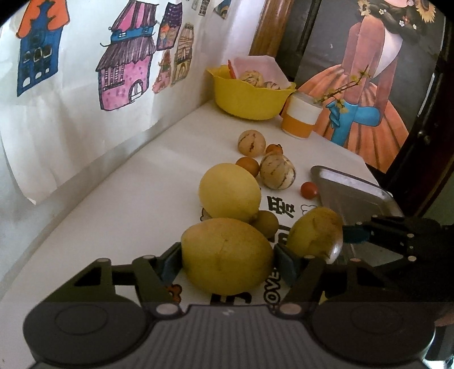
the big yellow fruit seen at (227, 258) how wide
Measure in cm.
approx. 5.7 cm
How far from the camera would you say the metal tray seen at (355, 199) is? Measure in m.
approx. 0.321 m
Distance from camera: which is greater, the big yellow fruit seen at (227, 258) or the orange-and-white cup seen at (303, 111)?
the orange-and-white cup
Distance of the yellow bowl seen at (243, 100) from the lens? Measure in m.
approx. 0.408 m
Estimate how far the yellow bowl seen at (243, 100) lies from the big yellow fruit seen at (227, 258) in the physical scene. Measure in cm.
approx. 37.7 cm
